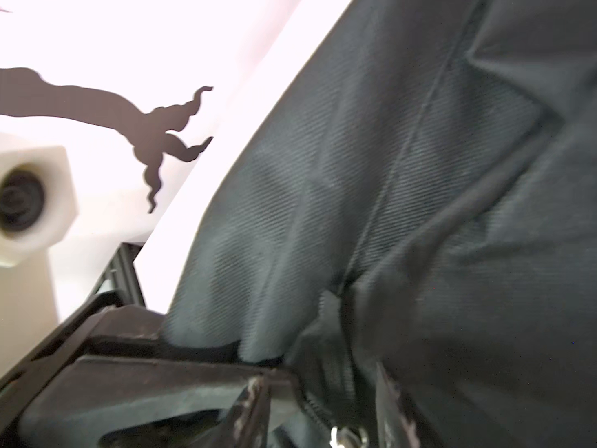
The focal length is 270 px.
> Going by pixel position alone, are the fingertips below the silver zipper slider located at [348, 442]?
No
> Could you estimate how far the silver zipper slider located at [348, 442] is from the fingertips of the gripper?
Around 2.2cm
